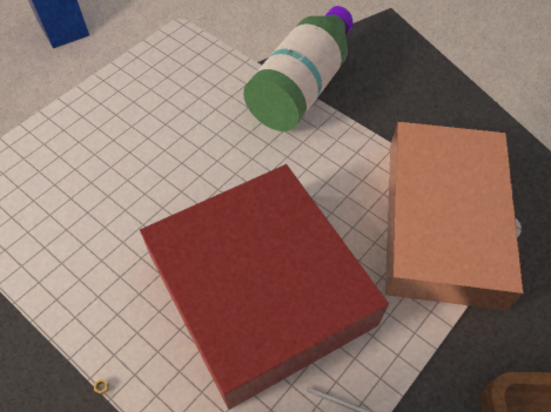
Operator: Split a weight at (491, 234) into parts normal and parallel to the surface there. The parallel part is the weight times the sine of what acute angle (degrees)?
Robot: 0°
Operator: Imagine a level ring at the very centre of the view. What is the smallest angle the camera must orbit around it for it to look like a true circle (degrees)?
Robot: 34°
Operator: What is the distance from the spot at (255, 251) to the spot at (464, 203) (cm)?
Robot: 18.1 cm
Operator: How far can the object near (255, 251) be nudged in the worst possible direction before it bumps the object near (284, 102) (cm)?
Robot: 6.6 cm
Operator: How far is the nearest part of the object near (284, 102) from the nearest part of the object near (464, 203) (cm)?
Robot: 8.2 cm
